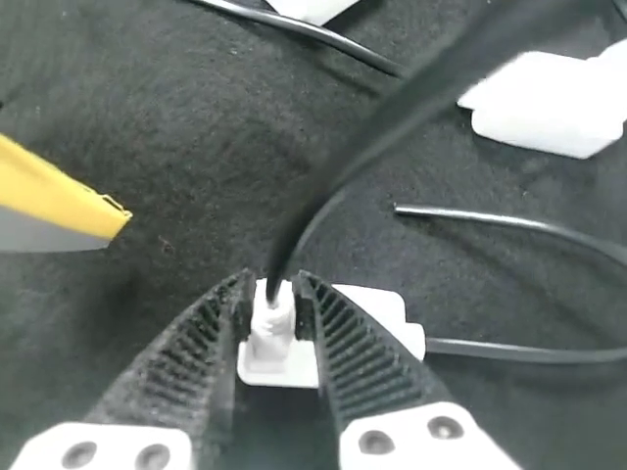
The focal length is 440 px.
Checking: how far is the plug at (265, 339) from my camera right now? Use mm. Just the number.
123
Checking: how far is pixel (334, 140) from my camera right now? Use mm. Just the number.
166
Checking: how far is pixel (210, 426) from my camera right now? Use mm. Just the number.
81
Checking: how far is pixel (317, 302) from my camera right now? Use mm. Just the number.
118
Checking: how far is pixel (60, 376) from my camera right now? Use mm. Just the number.
137
Checking: how far is pixel (484, 94) from my camera right now? Use mm. Just the number.
163
Pixel (210, 426) and the plug at (265, 339): distance? Use mm. Just the number.
43
How far from the camera would you say pixel (368, 99) is? Use mm. Just the number.
172
